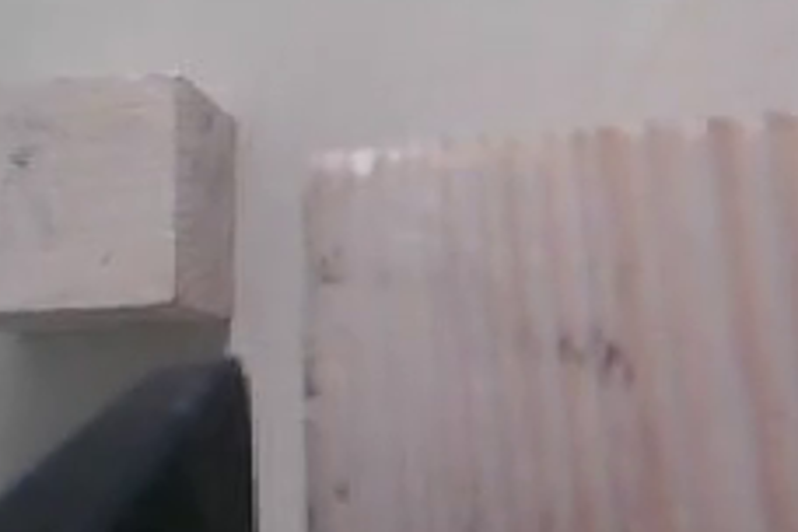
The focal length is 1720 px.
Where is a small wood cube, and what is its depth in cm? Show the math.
Location: (78, 187)
Endpoints: (82, 78), (82, 323)
Span in the image = 323 - 78 = 245 px
True span ~ 4.1 cm
Distance from the camera = focal length * true span / span in the image = 1720 * 4.1 / 245 = 28.8 cm
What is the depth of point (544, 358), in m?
0.125
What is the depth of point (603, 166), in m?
0.128
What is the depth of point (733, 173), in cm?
12.8
